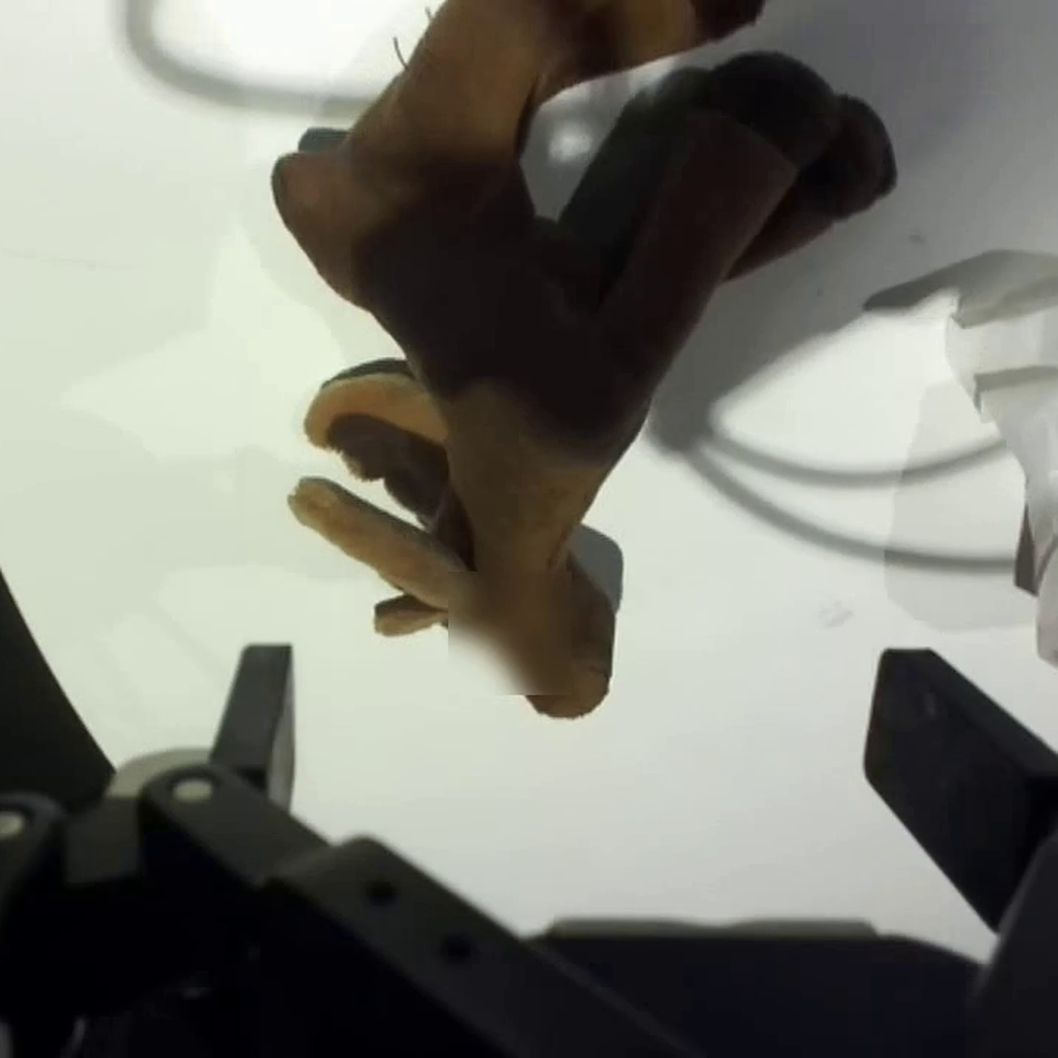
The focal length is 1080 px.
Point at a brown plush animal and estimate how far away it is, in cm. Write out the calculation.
Location: (537, 310)
Endpoints: (284, 159), (663, 372)
Apparent span = √((663 − 284)² + (372 − 159)²) = 435 px
Real span ≈ 10.7 cm
Distance from the camera = focal length × real span ÷ apparent span = 1080 × 10.7 ÷ 435 = 26.6 cm
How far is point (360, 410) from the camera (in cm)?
31.2
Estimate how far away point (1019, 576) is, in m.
0.351
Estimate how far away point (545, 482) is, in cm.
28.2
